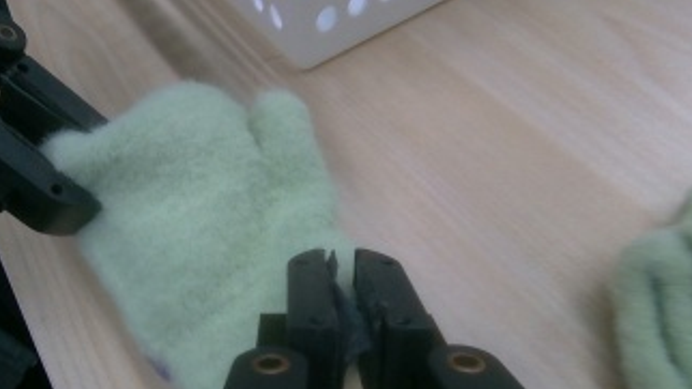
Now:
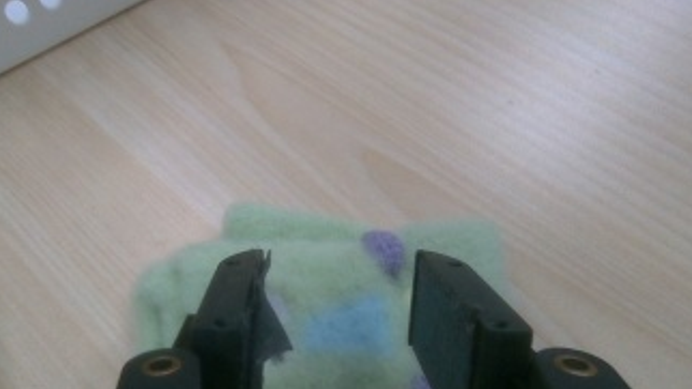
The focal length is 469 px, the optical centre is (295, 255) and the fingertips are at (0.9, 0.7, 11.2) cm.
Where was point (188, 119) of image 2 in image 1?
[584, 91]
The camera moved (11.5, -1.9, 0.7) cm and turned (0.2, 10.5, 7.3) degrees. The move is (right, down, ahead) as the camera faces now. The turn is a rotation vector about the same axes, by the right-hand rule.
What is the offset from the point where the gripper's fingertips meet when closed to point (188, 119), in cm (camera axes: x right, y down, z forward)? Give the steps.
In image 1: (584, 91)
Lens distortion: small
Corrected for the turn = (584, 91) rotated by (-0.2, -10.5, -7.3) degrees = (456, 79)
Disparity in x = 456 - 188 = 268 px
Pixels from centre = 456 - 295 = 161 px
Depth = (focal length · move right - pixels from centre · move ahead) / disparity = (469 · 11.5 - 161 · 0.7) / 268 = (5393.5 - 112.7) / 268 = 5280.8 / 268 = 19.7 cm
Right of the camera = (x - centre x) · depth / focal length = (188 - 295) · 19.7 / 469 = -4.5 cm
Down from the camera = (y - centre y) · depth / focal length = (119 - 255) · 19.7 / 469 = -5.7 cm
From the fingertips = (right, down, depth) - fingertips = (-4.5, -5.7, 19.7) - (0.9, 0.7, 11.2) = (-5.4, -6.4, 8.5) cm
Between the fingers? no
